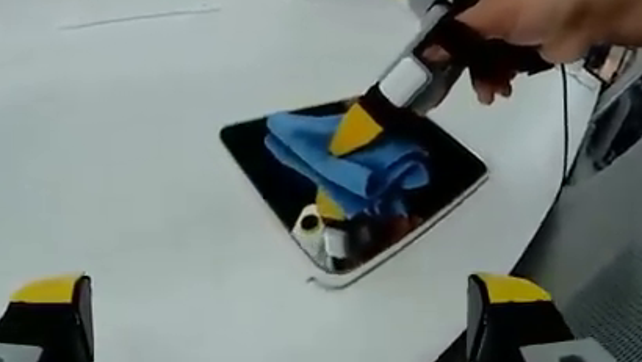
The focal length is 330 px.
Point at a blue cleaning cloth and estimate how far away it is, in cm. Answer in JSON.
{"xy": [365, 181], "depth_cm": 22.8}
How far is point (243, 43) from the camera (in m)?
0.51
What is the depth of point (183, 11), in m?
0.63
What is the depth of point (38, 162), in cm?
24.0
